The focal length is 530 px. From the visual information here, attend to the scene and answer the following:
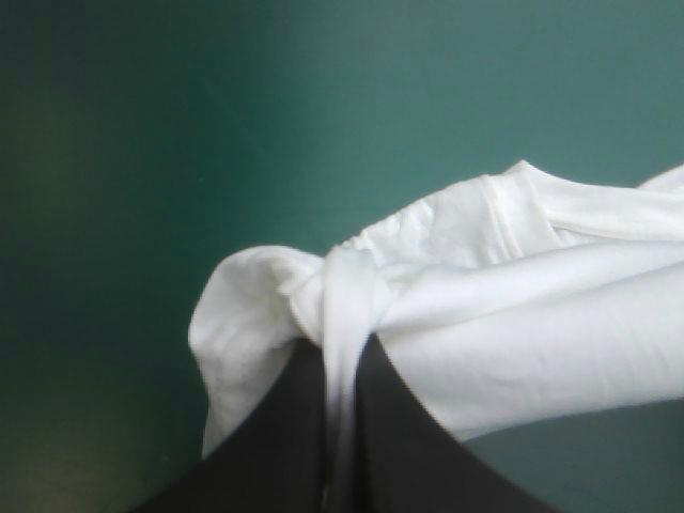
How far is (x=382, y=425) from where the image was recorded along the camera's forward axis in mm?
79

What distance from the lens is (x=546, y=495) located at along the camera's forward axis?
0.23m

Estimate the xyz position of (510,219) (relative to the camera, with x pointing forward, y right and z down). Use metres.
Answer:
(0.241, 0.079, -0.005)

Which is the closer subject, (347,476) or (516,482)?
(347,476)

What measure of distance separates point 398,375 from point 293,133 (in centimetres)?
20.0

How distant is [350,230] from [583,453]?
14.3 centimetres

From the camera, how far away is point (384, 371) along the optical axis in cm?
9.6

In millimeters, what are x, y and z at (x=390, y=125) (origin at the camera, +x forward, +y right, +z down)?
(279, 28, -55)

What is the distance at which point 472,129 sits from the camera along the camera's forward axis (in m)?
0.28

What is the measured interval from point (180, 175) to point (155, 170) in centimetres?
1.3

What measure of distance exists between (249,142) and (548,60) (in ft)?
0.56

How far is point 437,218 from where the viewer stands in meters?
0.25

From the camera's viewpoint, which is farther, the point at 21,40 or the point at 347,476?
the point at 21,40

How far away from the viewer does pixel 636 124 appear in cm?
28.2

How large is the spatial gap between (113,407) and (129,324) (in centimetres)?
3.6

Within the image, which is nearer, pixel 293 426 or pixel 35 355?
pixel 293 426

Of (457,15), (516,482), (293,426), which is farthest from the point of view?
(457,15)

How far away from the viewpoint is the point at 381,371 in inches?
3.78

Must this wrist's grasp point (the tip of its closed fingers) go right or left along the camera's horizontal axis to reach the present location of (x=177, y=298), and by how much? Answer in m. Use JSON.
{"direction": "left", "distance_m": 0.077}

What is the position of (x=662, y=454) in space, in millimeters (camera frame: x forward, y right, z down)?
(233, 142, 98)

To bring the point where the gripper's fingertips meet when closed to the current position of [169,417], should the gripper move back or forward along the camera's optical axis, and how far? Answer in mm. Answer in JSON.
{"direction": "forward", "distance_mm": 114}

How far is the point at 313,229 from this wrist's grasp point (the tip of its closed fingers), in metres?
0.14

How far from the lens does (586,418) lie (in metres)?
0.23

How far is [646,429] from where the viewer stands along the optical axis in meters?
0.24

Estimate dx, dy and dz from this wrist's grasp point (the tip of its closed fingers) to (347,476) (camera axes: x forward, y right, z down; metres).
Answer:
(-0.019, 0.000, 0.015)

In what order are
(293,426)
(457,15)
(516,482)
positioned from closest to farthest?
(293,426), (516,482), (457,15)

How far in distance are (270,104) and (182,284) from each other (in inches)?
4.13
